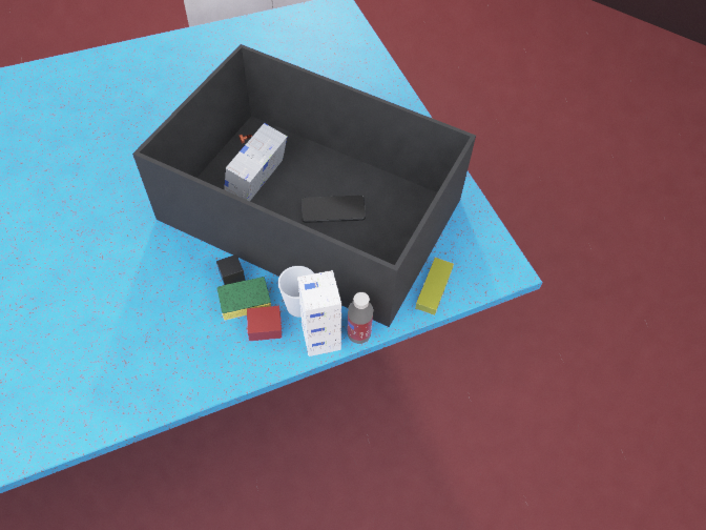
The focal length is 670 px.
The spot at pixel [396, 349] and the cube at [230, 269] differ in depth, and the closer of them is the cube at [230, 269].
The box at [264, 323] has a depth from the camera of 1.39 m.
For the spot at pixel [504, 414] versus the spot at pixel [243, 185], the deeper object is the spot at pixel [504, 414].
